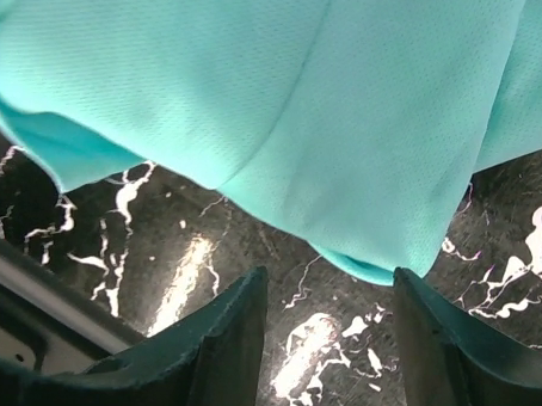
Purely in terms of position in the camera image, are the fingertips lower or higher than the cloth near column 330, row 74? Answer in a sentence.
The fingertips are lower in the camera image.
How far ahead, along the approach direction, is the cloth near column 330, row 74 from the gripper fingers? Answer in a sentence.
To be level with the cloth near column 330, row 74, the gripper must still advance 3 cm.
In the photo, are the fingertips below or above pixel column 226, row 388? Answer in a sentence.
The fingertips appear above pixel column 226, row 388 in the photo.
